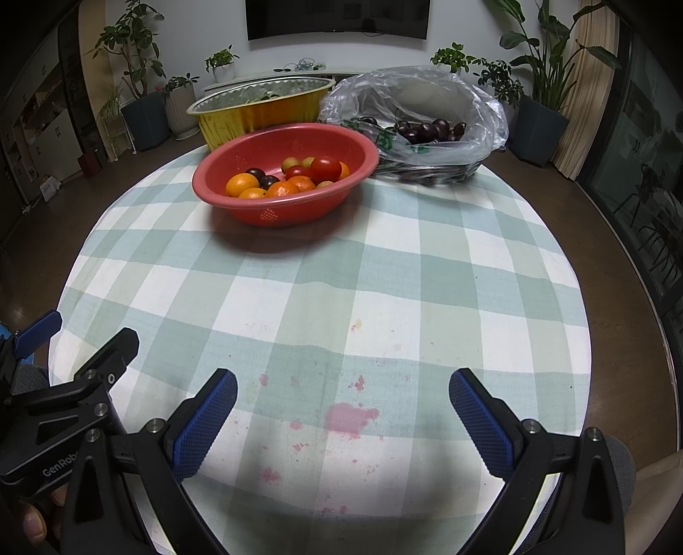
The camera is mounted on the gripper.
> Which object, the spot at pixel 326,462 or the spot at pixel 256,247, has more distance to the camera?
Farther: the spot at pixel 256,247
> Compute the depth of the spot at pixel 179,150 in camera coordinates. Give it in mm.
It's 1514 mm away.
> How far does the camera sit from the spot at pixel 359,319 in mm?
Its depth is about 195 mm.
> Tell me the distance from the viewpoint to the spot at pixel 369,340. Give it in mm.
Roughly 186 mm from the viewpoint.
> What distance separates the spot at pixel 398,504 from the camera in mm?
121 mm, roughly.
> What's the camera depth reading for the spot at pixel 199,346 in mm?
179 mm or so.
